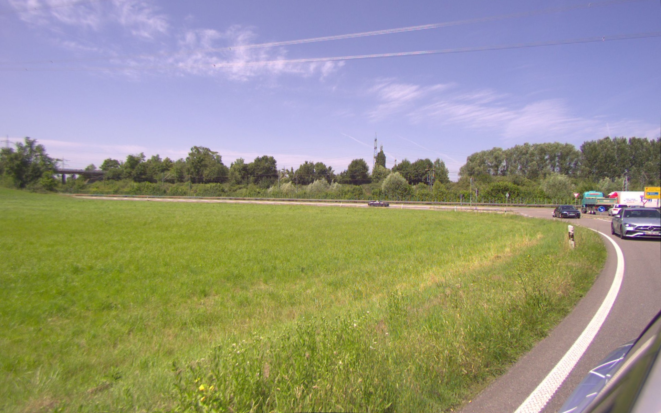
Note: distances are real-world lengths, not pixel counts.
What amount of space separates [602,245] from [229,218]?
26277 millimetres

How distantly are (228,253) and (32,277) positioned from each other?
6.09 m

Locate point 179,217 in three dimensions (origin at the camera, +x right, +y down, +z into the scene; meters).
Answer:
(-13.26, 1.29, 30.94)

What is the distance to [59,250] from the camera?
45.1 ft

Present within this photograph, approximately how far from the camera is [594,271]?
7541 millimetres

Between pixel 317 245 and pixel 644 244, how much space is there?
43.3 ft

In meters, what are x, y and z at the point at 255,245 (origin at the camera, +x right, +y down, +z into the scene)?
(-3.37, 1.96, 16.22)

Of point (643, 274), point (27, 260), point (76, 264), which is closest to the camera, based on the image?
point (643, 274)

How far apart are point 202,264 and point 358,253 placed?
237 inches

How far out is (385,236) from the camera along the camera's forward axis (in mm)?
20068

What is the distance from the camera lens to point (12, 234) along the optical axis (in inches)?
725

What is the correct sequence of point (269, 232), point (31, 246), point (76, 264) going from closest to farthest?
point (76, 264) < point (31, 246) < point (269, 232)

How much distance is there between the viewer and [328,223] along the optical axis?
27.3 m

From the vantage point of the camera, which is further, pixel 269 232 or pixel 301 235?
pixel 269 232

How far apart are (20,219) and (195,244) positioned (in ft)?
60.3

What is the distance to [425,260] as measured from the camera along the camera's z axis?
44.2ft

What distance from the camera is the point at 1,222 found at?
77.5 feet

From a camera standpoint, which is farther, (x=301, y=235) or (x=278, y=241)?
(x=301, y=235)

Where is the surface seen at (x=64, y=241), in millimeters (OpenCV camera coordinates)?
(-12262, 1735, 16040)

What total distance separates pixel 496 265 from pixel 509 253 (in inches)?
125

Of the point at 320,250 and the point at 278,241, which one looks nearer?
the point at 320,250

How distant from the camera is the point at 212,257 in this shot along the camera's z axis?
1251cm

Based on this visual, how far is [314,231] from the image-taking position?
903 inches
